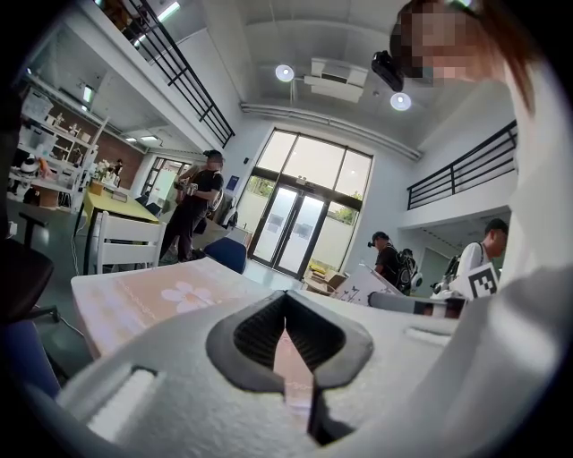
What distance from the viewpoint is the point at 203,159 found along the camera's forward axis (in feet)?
13.544

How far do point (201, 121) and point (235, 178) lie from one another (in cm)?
192.0

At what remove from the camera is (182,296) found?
355 mm

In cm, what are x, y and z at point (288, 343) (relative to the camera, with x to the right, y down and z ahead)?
(0.9, 37.3, 34.6)

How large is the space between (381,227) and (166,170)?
325.82 inches

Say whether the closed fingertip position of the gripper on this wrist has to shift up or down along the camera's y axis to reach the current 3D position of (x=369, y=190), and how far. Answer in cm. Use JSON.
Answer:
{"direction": "up", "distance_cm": 108.5}

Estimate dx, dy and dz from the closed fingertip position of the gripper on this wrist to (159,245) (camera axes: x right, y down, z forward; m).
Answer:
(-0.759, 0.065, 0.522)

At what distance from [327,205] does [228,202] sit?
276.9cm

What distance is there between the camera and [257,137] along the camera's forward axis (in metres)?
4.049

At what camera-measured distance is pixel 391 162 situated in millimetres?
3460

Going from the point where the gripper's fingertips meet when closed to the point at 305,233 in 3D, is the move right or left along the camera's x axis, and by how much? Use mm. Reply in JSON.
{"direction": "right", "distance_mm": 559}

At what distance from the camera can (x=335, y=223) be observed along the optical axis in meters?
3.763

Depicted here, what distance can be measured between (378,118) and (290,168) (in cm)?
359.1

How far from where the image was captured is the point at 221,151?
3.675m

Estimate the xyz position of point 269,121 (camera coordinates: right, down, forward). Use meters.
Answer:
(-0.595, -3.736, 4.107)

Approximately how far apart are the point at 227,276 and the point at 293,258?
3223mm

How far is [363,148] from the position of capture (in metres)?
3.632

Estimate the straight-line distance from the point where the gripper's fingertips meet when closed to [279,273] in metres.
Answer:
3.826

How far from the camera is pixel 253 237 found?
3953 millimetres

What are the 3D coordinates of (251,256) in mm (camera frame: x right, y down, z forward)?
(-1030, 912, 3907)

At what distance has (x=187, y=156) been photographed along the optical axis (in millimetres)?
4180

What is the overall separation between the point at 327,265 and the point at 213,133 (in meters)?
5.189

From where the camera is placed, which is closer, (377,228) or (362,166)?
(377,228)

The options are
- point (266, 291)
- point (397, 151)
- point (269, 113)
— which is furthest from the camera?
point (269, 113)

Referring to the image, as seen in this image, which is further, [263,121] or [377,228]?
[263,121]

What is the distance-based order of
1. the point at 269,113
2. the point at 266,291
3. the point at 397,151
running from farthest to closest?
the point at 269,113 > the point at 397,151 > the point at 266,291
